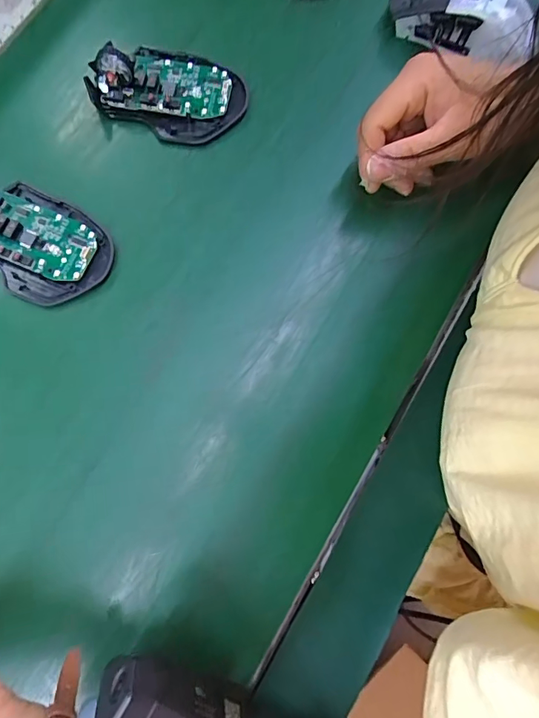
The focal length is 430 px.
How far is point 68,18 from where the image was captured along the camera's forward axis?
35.7 cm

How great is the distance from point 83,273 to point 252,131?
166 mm

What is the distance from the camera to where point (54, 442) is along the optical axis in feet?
0.925

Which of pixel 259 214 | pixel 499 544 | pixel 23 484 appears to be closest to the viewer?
pixel 499 544

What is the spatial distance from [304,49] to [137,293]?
244 millimetres

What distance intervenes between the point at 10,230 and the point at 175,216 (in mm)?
114

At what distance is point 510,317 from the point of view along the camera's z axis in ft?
0.760

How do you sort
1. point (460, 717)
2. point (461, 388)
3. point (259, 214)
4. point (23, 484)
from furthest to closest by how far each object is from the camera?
point (259, 214) → point (23, 484) → point (461, 388) → point (460, 717)

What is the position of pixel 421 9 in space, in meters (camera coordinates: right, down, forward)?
(0.111, -0.256, 0.335)

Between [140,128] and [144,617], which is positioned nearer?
[144,617]

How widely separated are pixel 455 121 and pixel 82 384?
0.288 m

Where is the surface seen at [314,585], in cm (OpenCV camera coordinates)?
(2.6, 13.8, 26.0)

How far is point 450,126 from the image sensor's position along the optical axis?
27.5cm

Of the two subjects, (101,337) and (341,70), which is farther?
(341,70)

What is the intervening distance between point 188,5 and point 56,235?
23.6cm

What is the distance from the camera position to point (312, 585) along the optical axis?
0.857 feet

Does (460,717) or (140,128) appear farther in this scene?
(140,128)

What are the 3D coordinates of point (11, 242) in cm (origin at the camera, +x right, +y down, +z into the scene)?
(-17.7, -7.9, 28.8)

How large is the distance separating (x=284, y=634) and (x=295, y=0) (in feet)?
1.536

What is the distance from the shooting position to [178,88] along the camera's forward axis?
12.92 inches

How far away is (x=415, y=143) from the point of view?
0.920ft

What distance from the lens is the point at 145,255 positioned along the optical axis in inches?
11.94

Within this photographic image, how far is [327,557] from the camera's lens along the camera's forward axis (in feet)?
0.865
